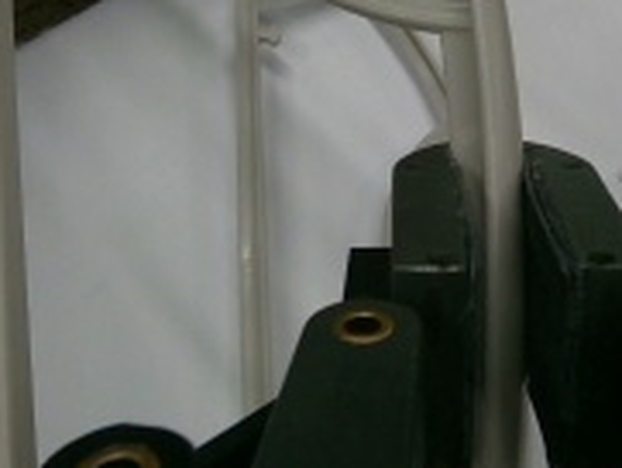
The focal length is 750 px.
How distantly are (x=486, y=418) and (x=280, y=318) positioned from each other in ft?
0.653

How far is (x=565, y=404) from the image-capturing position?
78 millimetres

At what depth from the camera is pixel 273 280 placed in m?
0.294

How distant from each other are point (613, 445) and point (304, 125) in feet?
0.858

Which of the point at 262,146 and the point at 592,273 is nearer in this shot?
the point at 592,273

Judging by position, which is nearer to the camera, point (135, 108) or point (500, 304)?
point (500, 304)

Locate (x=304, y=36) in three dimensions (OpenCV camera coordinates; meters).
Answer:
(-0.003, -0.094, 0.352)

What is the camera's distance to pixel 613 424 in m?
0.077

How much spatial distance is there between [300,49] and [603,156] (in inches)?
5.77

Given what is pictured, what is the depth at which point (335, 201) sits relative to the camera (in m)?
0.307

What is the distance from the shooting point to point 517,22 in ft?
1.129

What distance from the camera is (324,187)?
0.311 m

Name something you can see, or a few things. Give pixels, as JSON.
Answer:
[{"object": "grey plastic hanger", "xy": [486, 118]}]

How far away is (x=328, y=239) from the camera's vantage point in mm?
300

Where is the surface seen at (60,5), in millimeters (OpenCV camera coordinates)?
(-116, -108, 362)

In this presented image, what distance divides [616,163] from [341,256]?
123 mm

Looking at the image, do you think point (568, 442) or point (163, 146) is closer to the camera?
point (568, 442)

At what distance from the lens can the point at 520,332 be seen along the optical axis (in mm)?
91
